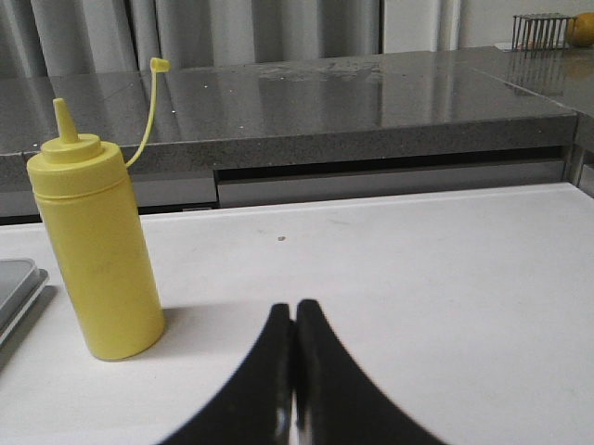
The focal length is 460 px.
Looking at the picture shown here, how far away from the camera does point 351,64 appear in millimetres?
1003

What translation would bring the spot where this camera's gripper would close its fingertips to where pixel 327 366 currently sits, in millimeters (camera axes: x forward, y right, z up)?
(-35, 3, 4)

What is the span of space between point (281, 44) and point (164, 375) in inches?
39.11

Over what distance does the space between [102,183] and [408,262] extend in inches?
11.64

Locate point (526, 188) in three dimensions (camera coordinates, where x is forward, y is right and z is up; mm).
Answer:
(597, 301, 30)

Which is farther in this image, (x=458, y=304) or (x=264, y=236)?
(x=264, y=236)

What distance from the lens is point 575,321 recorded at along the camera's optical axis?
0.370 m

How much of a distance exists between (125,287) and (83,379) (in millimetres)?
76

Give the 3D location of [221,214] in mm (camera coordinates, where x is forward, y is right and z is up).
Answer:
(589, -94, -4)

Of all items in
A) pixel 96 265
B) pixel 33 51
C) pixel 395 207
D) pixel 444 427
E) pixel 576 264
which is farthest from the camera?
pixel 33 51

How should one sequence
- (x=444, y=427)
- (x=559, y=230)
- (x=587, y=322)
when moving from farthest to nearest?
(x=559, y=230) → (x=587, y=322) → (x=444, y=427)

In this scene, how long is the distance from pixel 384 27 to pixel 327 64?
19.1 centimetres

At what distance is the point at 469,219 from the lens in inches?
20.98

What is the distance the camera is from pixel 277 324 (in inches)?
3.89

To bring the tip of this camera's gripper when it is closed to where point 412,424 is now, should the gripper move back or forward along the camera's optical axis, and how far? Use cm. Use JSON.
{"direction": "back", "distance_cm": 5.1}

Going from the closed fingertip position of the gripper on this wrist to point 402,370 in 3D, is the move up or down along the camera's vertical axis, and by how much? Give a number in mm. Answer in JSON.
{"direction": "down", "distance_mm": 84}

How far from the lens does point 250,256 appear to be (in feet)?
1.618

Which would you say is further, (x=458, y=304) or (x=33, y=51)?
(x=33, y=51)

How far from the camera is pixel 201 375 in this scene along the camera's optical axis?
1.132ft

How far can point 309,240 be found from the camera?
20.27 inches

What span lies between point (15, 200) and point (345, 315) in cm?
46.6

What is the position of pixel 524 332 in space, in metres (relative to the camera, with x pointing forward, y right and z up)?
(0.363, 0.182, -0.095)

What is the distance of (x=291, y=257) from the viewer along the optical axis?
0.486m

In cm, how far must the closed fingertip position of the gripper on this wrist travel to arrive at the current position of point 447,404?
23.6

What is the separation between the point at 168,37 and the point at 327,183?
0.707 metres

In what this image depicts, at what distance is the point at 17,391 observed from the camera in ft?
1.122

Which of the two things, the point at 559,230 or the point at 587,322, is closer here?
the point at 587,322
